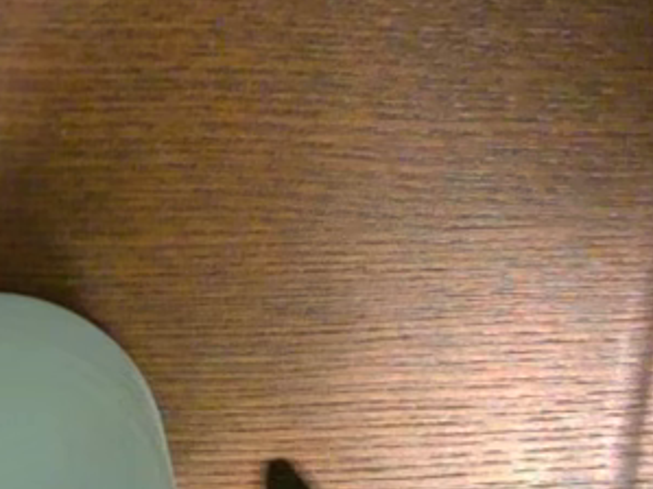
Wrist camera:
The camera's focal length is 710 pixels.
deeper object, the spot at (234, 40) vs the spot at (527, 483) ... spot at (527, 483)
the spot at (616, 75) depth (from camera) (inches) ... 5
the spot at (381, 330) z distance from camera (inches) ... 5
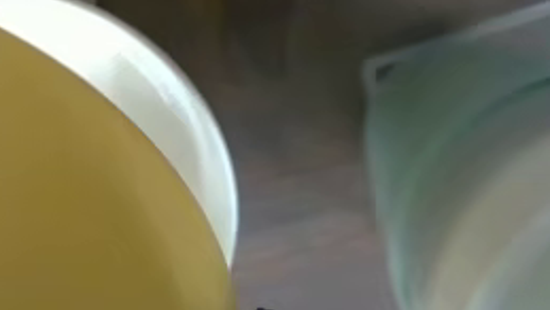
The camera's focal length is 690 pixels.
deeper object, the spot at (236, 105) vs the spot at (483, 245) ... spot at (236, 105)
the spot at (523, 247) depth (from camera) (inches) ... 4
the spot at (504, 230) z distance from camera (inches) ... 4
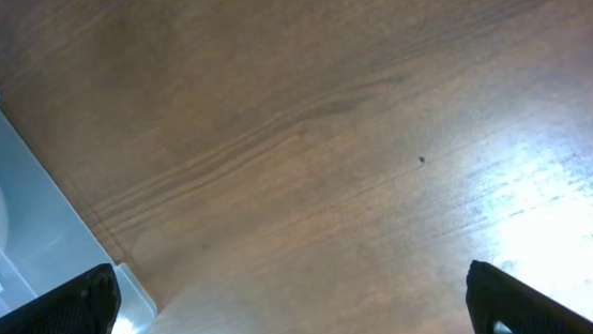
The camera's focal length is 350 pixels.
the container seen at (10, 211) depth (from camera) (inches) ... 14
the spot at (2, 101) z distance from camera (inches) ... 13
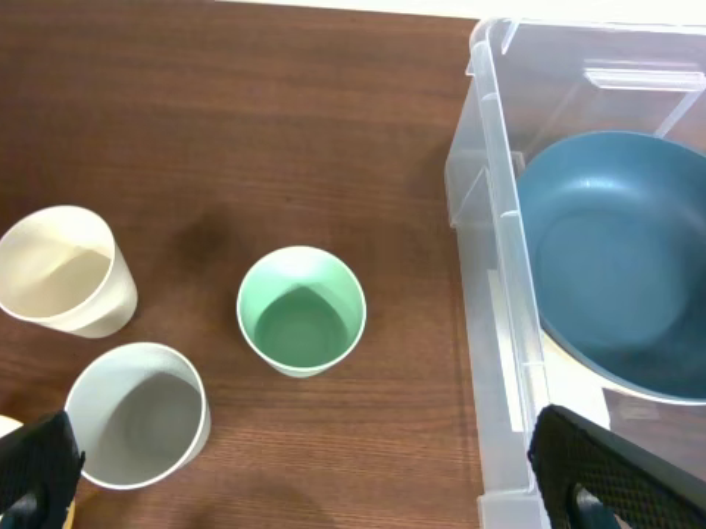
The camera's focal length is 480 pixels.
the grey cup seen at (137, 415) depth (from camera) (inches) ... 13
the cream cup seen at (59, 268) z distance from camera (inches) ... 12
